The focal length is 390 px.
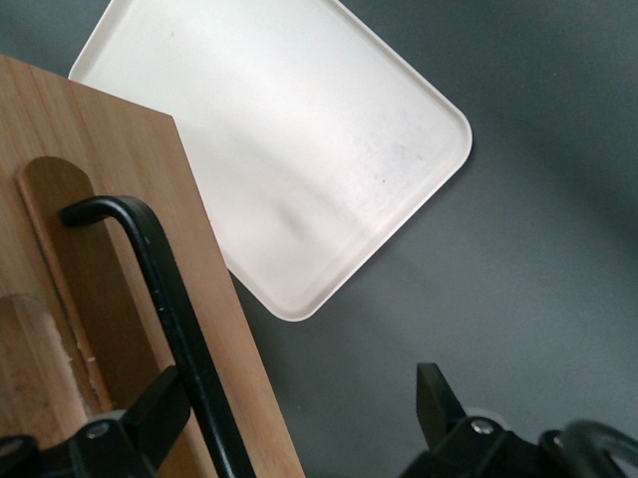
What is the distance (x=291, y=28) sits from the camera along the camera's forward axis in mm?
370

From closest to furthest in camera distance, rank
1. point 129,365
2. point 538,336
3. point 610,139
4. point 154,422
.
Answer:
point 154,422
point 129,365
point 610,139
point 538,336

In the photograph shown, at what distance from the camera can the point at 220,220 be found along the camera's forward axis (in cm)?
41.7

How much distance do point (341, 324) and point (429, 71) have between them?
0.853 ft

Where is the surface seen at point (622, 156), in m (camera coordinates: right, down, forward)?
(0.251, -0.070, 0.320)

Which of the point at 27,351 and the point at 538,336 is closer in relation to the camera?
the point at 27,351

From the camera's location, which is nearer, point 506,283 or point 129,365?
point 129,365

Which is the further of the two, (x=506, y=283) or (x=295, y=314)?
(x=295, y=314)

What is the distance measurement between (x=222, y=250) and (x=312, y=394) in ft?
0.617

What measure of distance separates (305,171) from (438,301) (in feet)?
0.602

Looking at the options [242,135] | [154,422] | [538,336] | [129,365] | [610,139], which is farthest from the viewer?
[242,135]

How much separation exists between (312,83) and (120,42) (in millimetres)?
225

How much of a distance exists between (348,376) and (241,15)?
1.272ft

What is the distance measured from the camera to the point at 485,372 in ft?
1.229

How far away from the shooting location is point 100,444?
9.0cm

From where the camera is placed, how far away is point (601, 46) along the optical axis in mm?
312

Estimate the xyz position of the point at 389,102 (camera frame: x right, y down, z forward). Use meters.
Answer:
(0.061, -0.129, 0.359)

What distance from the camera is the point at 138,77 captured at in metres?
0.417

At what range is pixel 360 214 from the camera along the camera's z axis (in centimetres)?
38.0

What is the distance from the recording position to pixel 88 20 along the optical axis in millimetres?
421

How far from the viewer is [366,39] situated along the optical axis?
355mm

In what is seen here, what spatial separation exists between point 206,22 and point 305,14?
0.105 m

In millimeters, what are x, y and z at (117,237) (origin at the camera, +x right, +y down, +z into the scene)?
(-90, -1, 167)
